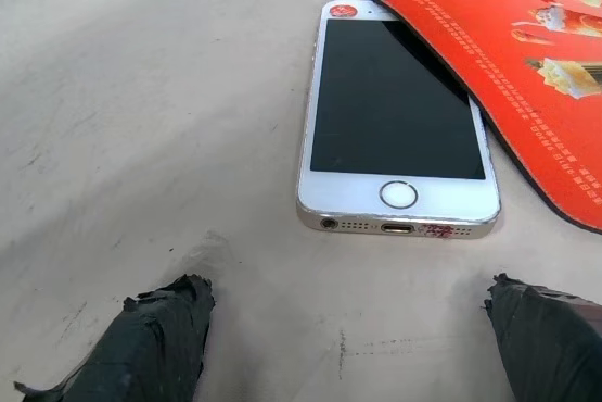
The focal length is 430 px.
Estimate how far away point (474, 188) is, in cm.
11.9
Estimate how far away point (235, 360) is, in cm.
10.0
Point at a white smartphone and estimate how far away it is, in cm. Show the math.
Pixel: (395, 160)
Endpoints: (307, 114), (482, 123)
Size in pixels = √((482 − 307)² + (123 − 114)²) = 175 px
Physical size ≈ 5.6 cm
Depth = focal length × physical size ÷ size in pixels = 430 × 5.6 ÷ 175 = 13.8 cm
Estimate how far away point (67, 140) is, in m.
0.15
